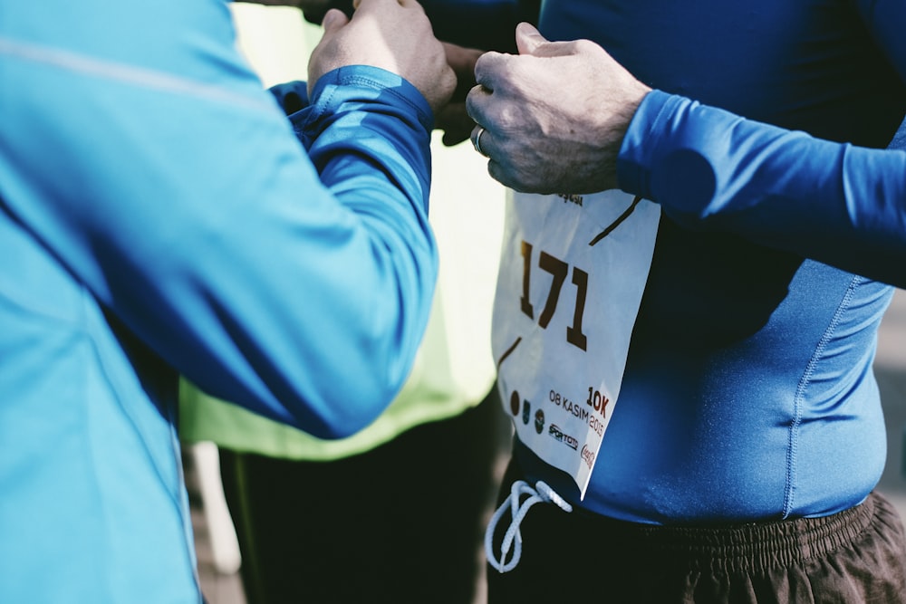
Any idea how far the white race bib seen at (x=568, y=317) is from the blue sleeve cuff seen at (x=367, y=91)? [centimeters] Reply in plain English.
Roughly 23.9 centimeters.

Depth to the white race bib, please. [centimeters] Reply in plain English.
Roughly 94.0 centimeters.

